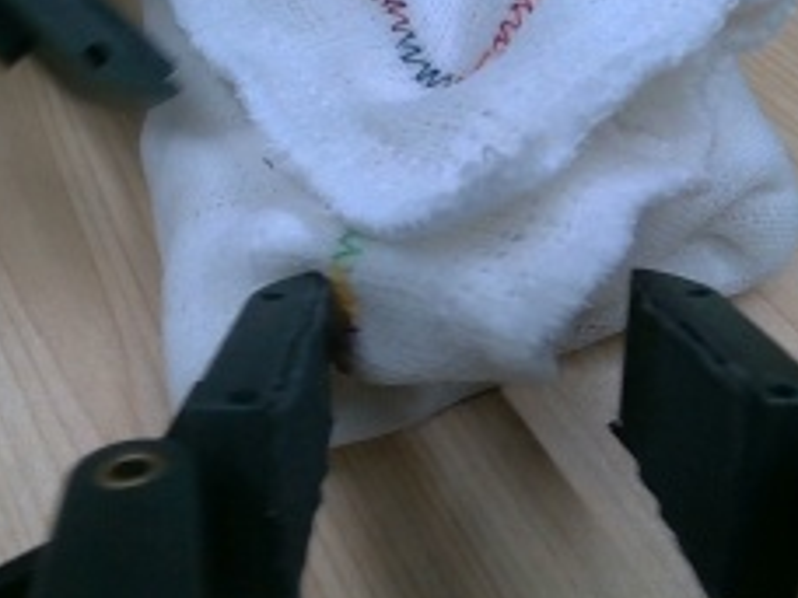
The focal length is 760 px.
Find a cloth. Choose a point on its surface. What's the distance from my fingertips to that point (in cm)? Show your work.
Where the fingertips would meet: at (475, 320), depth: about 11.2 cm
Cloth: at (463, 131), depth: about 9.8 cm
Forward = object depth - fingertip depth = 9.8 - 11.2 = -1.4 cm
Right of the fingertips: about -0.3 cm
Down from the fingertips: about -2.5 cm
Total distance = sqrt(forward^2 + right^2 + down^2) = sqrt((-1.4)^2 + (-0.3)^2 + (-2.5)^2) = 2.9 cm
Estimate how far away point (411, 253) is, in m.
0.10
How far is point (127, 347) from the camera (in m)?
0.13
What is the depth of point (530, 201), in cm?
10.1
